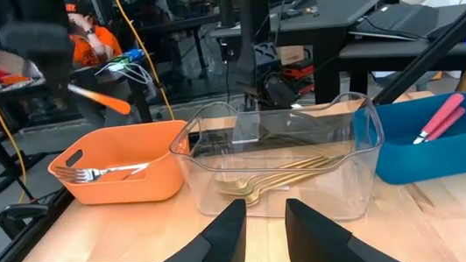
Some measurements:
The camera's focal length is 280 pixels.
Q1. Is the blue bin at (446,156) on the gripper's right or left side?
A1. right

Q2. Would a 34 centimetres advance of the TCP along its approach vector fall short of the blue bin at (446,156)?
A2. No

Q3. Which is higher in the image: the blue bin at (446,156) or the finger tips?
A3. The blue bin at (446,156)

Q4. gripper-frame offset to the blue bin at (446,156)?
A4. Right by 25.7 centimetres, then down by 6.3 centimetres, then forward by 24.6 centimetres

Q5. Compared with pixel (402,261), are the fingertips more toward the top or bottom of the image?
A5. Top

